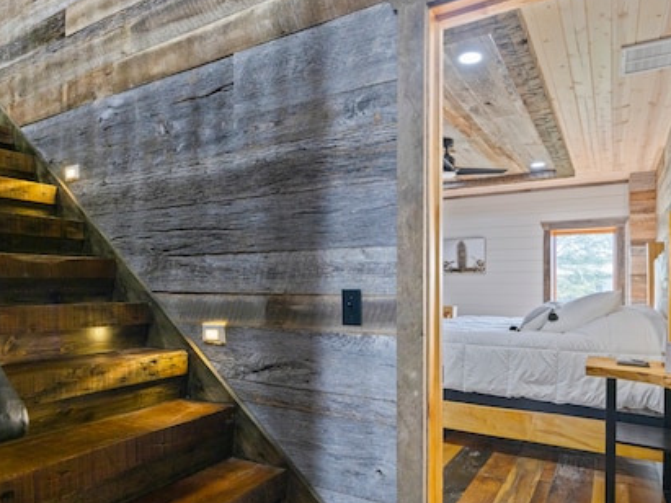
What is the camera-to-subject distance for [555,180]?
633 centimetres

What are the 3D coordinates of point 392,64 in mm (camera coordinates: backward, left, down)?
(-1571, -197, -620)

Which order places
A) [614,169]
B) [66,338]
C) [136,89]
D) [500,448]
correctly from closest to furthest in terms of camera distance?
1. [66,338]
2. [136,89]
3. [500,448]
4. [614,169]

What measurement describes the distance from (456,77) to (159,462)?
302 centimetres

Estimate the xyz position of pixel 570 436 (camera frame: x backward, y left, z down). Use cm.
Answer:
(-293, -162, 128)

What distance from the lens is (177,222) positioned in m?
2.15

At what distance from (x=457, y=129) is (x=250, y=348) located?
3456 millimetres

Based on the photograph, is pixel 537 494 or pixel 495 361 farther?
pixel 495 361

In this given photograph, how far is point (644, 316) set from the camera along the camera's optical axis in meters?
3.10

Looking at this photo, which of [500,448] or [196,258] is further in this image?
[500,448]

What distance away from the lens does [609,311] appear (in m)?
3.25

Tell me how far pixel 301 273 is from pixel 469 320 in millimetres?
3450

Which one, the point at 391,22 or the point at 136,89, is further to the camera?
the point at 136,89

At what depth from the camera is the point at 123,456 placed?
1559mm

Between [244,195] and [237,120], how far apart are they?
12.3 inches

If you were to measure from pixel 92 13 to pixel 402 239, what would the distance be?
212 cm

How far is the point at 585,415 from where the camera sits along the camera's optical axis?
2883 millimetres

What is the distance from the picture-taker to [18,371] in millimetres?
1679

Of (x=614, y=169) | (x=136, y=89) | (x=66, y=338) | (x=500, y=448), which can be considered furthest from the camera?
(x=614, y=169)

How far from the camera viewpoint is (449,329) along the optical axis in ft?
12.6

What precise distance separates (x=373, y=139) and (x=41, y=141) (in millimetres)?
2179

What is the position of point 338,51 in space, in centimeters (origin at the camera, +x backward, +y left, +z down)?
(-170, -2, -71)

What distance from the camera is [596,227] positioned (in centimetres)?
644
